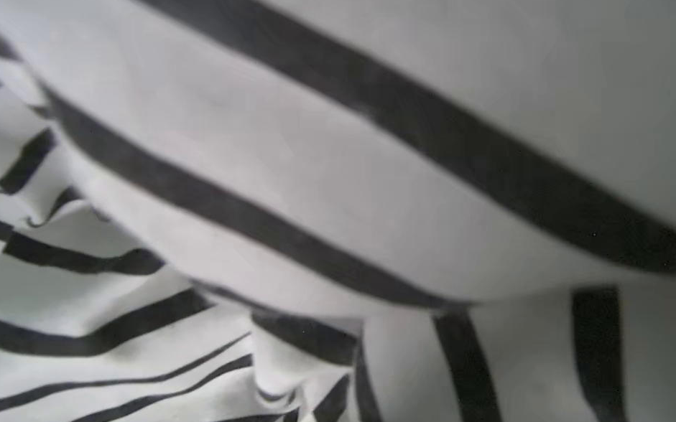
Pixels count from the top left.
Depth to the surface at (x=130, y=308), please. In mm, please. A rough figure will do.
126
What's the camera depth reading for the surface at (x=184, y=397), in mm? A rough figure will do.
137
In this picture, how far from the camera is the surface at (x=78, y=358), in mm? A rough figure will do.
126
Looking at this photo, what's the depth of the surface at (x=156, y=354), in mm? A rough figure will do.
126
